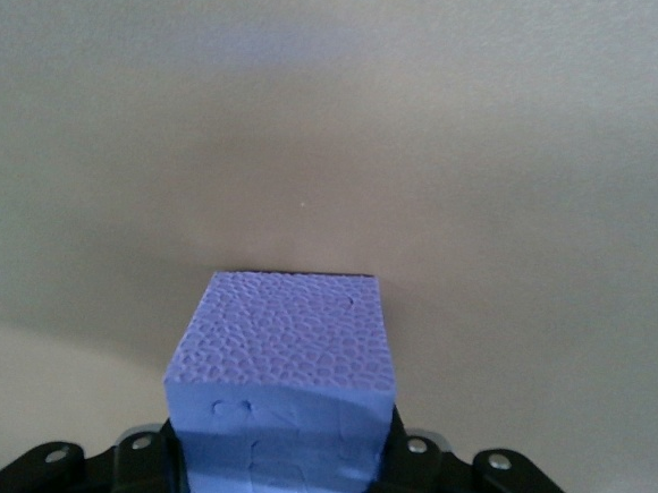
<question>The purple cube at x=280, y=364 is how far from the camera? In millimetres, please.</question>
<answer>It's about 112 millimetres away.</answer>
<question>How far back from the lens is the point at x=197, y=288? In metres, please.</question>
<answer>About 0.168 metres.</answer>
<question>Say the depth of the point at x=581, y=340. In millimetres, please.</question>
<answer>Maybe 164 millimetres.</answer>
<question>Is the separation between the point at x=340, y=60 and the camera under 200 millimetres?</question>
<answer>Yes</answer>
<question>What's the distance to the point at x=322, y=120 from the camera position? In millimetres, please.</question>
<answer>About 132 millimetres.</answer>
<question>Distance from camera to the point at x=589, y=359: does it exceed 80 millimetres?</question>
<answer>Yes</answer>
